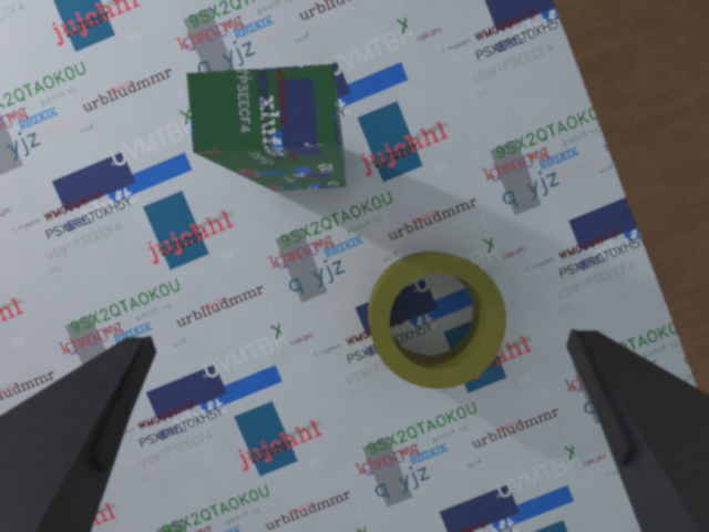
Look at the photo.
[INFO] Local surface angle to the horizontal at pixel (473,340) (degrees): 90 degrees
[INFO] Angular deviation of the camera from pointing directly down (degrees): 4 degrees
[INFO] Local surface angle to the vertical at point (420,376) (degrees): 90 degrees
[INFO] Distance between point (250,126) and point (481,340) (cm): 26.7 cm
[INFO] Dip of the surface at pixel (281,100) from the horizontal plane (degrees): 0 degrees
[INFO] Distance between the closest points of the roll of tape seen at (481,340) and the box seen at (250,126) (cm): 7.7 cm
